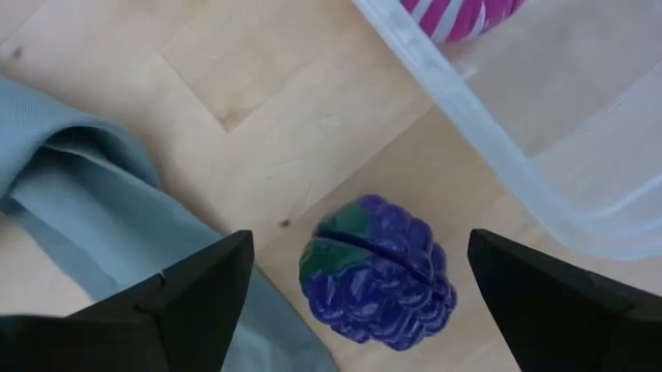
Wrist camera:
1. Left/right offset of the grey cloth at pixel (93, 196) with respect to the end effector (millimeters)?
Probably 102 millimeters to the left.
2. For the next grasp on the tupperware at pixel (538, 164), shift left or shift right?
Right, that's it.
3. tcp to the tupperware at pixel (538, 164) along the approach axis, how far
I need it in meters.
0.04 meters or so.
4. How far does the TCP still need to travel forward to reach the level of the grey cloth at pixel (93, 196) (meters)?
0.02 meters ahead.
